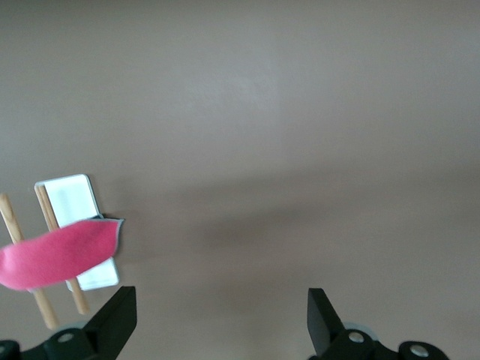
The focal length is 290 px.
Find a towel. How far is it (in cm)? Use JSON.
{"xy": [49, 259], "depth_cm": 46.2}
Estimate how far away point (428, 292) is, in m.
0.604
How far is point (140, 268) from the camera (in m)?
0.603
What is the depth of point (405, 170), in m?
0.558
